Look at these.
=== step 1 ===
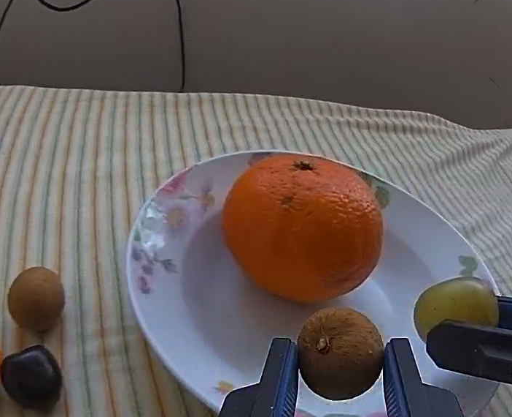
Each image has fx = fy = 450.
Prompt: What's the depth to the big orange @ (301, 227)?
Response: around 0.187 m

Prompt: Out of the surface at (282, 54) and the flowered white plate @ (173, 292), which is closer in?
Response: the flowered white plate @ (173, 292)

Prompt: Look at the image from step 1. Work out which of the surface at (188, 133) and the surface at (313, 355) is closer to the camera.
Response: the surface at (313, 355)

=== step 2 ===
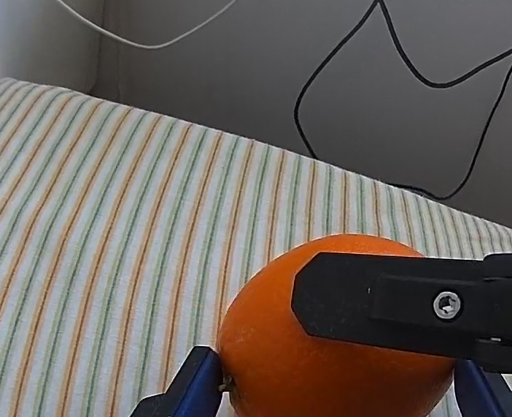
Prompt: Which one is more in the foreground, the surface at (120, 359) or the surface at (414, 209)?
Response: the surface at (120, 359)

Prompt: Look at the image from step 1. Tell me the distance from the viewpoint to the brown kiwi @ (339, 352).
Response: around 0.118 m

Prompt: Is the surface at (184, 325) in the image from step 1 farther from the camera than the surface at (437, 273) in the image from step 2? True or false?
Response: true

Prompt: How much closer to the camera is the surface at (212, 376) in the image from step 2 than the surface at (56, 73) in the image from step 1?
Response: 0.381 m

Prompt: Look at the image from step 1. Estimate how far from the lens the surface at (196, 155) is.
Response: around 0.305 m

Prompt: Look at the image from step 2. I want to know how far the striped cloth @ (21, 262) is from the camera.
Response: around 0.176 m

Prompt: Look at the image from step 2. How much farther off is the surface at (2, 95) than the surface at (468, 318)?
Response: around 0.171 m

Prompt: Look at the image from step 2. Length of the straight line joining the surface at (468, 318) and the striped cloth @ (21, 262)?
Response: around 0.177 m

